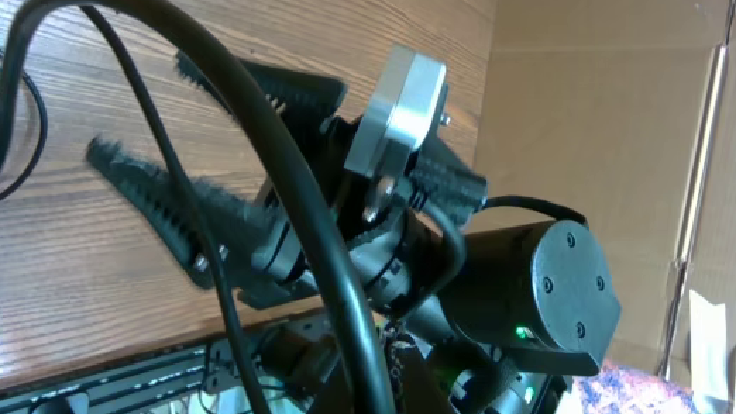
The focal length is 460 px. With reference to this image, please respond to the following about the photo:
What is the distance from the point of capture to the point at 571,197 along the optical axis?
2.985 ft

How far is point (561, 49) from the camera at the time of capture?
920mm

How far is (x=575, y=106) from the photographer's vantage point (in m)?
0.902

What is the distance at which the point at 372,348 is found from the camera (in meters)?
0.068

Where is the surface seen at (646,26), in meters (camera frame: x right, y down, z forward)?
(0.523, -0.340, 0.819)

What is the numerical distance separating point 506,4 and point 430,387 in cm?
108.4

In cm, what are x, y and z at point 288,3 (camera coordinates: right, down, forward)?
(-10.0, -25.8, 57.4)

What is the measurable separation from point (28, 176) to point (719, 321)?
3.234ft

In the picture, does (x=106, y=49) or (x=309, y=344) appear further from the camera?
(x=309, y=344)

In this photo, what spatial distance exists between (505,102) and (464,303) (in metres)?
0.869

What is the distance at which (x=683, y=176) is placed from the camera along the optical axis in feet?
2.574

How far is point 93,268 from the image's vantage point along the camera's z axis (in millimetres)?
462

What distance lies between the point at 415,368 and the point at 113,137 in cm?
46.4

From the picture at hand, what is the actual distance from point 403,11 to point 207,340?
58.1 centimetres

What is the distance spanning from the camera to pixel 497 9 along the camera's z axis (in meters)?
1.001

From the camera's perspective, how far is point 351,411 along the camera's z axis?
64mm

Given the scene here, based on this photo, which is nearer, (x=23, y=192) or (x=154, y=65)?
(x=23, y=192)

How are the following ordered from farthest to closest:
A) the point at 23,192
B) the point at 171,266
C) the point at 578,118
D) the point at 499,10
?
the point at 499,10
the point at 578,118
the point at 171,266
the point at 23,192

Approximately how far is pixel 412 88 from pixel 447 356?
0.167m

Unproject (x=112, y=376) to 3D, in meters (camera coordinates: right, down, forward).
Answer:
(-0.259, 0.172, 0.479)

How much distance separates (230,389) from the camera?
60.4cm

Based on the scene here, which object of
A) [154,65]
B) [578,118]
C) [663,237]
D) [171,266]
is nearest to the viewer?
[154,65]

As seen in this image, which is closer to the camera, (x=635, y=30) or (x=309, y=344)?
(x=309, y=344)
